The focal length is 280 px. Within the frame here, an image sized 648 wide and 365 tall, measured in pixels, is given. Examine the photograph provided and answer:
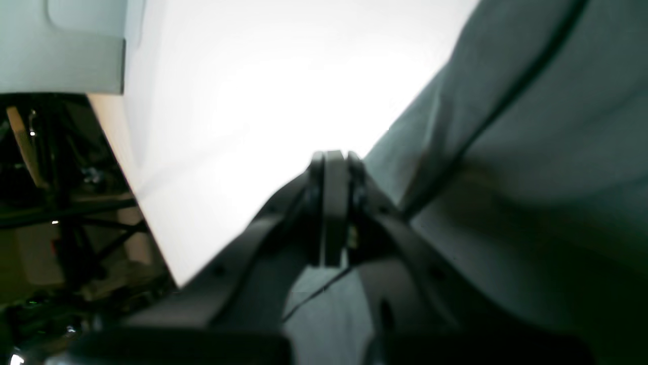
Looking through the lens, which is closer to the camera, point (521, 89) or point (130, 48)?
point (521, 89)

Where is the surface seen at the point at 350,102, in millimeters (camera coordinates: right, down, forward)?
(13, -50, 165)

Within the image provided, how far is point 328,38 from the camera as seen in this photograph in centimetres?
16.9

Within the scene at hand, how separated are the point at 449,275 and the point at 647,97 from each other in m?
0.090

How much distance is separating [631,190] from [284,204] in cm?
11.6

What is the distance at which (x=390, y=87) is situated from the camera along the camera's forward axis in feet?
0.478

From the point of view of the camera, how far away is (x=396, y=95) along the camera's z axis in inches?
5.67

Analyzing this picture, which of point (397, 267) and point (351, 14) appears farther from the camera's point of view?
point (351, 14)

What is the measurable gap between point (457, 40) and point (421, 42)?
0.017 m

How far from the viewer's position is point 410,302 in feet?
0.207

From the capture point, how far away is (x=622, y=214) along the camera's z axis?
93 mm

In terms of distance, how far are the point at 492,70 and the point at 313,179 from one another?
0.087m

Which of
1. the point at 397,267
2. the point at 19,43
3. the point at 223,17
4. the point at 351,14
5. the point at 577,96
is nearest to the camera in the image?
the point at 397,267

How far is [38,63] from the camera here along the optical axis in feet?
1.278

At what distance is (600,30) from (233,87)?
0.246 m

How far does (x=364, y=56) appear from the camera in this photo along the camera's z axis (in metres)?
0.154

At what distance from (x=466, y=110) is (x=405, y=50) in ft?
0.144

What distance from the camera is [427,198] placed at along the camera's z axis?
141mm

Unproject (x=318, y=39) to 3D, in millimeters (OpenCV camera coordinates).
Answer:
(-7, -93, 175)

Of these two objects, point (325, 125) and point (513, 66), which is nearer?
point (513, 66)

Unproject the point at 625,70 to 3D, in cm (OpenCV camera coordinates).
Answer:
(9.6, -3.7, 8.7)

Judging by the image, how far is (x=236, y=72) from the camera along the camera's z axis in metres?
0.246

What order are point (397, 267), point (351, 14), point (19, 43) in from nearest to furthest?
point (397, 267) < point (351, 14) < point (19, 43)
